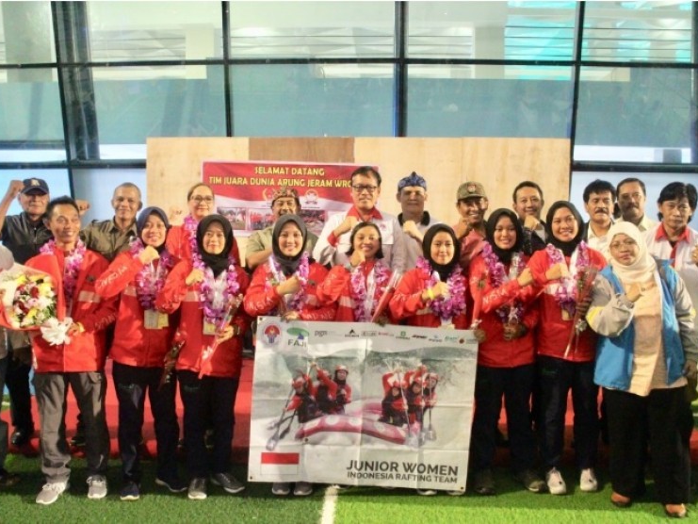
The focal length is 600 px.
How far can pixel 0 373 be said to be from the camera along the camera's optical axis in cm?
390

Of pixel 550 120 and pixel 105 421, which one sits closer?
pixel 105 421

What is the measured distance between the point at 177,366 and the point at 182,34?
467 cm

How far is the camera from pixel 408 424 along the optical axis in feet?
12.0

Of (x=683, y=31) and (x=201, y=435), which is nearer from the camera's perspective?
(x=201, y=435)

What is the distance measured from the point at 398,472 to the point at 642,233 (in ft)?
7.55

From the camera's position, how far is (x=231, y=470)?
158 inches

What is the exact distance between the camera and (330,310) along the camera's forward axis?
3.77 m

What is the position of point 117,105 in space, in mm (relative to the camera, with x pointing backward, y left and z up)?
(-7056, 2721, 1842)

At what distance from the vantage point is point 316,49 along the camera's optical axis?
6.93 m

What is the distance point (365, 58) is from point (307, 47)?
703 mm

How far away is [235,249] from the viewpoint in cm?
381

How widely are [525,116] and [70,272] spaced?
5287 mm

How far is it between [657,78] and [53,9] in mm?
6927

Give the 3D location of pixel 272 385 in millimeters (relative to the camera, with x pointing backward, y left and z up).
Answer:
(-3673, 466, -757)

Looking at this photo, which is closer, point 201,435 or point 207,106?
point 201,435

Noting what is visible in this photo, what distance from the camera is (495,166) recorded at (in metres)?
5.94

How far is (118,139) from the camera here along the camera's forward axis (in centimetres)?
712

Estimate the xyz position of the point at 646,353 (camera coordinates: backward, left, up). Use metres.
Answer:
(-3.45, -1.70, -0.53)

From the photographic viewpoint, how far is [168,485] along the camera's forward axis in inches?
150

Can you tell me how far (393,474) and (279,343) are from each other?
106 centimetres
